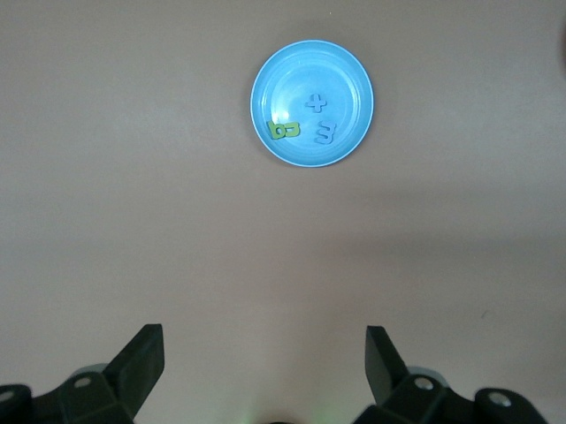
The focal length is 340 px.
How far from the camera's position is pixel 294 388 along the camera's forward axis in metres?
0.672

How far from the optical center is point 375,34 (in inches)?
21.80

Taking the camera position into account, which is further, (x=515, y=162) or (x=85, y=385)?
(x=515, y=162)

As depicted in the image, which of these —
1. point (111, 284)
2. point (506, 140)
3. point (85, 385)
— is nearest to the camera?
point (85, 385)

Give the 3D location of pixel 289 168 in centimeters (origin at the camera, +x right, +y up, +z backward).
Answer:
(0.7, 8.3, -59.7)

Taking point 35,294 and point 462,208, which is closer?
point 462,208

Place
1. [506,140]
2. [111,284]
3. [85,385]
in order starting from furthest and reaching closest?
1. [111,284]
2. [506,140]
3. [85,385]

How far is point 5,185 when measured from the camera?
0.617 metres

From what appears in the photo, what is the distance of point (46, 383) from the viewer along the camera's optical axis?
69.0 centimetres

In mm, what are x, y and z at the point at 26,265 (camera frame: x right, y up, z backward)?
(-491, -94, -645)

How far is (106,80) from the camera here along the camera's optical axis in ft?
1.902

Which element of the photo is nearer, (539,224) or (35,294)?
(539,224)

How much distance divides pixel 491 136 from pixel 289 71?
358 mm

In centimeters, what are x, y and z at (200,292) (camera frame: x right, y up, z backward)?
(-16.1, -14.5, -64.3)

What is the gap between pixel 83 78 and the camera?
1.903ft

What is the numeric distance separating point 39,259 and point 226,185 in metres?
0.388

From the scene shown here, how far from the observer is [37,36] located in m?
0.570

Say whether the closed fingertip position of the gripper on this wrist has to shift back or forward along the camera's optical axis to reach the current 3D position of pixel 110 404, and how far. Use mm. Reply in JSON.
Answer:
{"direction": "back", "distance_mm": 70}

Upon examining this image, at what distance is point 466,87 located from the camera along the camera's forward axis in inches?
22.21

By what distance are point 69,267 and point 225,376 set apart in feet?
1.198

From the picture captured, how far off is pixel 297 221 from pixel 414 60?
331 mm

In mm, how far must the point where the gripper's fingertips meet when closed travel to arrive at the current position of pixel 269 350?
533

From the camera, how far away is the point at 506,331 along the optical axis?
0.636 metres

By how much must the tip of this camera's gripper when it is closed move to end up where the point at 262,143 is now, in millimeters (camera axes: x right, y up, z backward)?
(-30, 187, -427)

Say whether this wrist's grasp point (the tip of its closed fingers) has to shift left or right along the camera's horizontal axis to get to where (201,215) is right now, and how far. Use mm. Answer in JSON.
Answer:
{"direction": "left", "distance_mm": 142}

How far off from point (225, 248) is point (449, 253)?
1.328ft

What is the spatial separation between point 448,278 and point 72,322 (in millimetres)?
721
